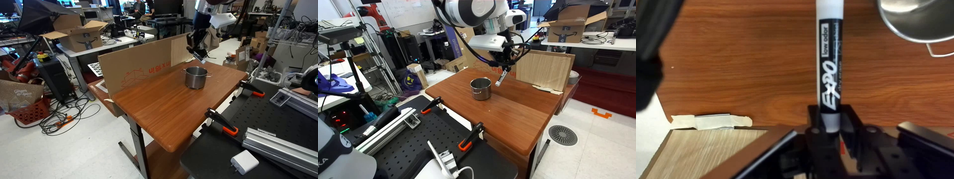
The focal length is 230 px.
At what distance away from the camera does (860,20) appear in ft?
0.791

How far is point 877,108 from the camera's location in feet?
1.006

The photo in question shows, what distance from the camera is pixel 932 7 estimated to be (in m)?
0.221

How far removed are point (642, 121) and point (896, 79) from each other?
1.179 meters

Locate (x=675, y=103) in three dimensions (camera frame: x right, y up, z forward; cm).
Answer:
(-15.8, -1.9, 30.8)

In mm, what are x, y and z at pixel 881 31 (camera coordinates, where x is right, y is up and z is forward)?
(91, 61, 247)

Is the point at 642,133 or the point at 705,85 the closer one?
the point at 705,85

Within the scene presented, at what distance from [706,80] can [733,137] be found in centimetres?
9.0

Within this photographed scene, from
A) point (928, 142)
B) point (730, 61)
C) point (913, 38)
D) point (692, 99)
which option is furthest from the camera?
point (692, 99)

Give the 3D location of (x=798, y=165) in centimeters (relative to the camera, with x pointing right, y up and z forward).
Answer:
(0.2, -4.0, 12.2)

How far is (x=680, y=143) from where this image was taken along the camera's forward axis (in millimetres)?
315

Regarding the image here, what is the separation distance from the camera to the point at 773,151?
0.107 metres

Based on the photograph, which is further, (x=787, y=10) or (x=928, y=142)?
(x=787, y=10)

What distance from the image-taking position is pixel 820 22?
0.149 metres

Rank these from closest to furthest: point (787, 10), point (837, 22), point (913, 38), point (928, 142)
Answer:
point (928, 142) < point (837, 22) < point (913, 38) < point (787, 10)

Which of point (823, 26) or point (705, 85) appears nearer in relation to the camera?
point (823, 26)

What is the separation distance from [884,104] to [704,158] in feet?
0.794

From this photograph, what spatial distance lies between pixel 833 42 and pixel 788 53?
120mm

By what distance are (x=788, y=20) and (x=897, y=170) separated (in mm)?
190

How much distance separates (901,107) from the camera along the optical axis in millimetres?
304

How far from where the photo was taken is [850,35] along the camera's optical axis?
25.1 centimetres

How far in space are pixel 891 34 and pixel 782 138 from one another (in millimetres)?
191

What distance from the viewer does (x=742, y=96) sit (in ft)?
0.981
